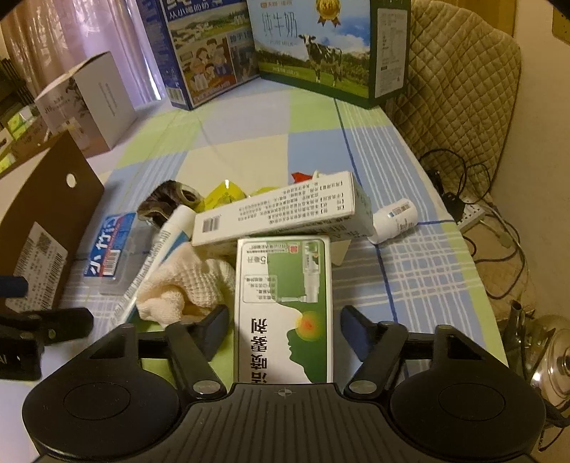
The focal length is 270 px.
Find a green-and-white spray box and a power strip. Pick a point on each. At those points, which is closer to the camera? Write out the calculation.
Green-and-white spray box: at (285, 295), depth ~ 14.8 cm
Power strip: at (470, 217), depth ~ 56.9 cm
Depths: 14.8 < 56.9
Closer to the camera: green-and-white spray box
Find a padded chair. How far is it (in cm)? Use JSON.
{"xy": [459, 82], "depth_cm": 42.9}
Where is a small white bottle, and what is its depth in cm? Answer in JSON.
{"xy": [393, 219], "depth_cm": 21.0}
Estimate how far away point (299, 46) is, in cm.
35.9
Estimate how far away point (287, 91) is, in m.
0.431
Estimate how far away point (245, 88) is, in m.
0.470
